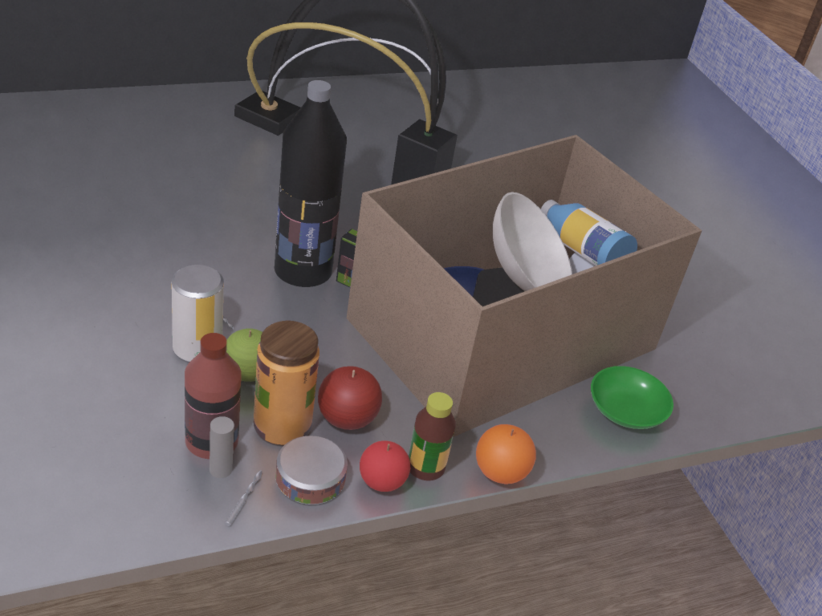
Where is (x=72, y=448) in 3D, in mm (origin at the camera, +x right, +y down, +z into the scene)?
(-408, 170, 1262)

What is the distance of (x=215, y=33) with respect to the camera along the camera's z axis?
190.3cm

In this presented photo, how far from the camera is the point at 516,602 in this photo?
7.206 ft

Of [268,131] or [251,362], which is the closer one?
[251,362]

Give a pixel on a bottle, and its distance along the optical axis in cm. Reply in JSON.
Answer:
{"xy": [588, 233], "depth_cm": 144.4}

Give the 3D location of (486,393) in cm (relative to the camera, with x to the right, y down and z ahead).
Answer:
(9.7, 11.0, 134.2)

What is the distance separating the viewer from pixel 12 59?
1.807 metres

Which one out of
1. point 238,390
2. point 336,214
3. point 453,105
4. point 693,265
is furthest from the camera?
point 453,105

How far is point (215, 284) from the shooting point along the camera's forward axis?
134.0 cm

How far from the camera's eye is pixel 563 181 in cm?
160.5

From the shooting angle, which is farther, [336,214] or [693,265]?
[693,265]

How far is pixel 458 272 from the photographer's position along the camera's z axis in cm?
151.6

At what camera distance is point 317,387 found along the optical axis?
139.7 cm

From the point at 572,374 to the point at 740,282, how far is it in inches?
16.92

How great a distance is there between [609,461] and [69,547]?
67.4 centimetres

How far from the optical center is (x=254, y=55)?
1.960m

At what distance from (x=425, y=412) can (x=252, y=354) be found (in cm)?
24.8

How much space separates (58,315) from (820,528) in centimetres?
154.0
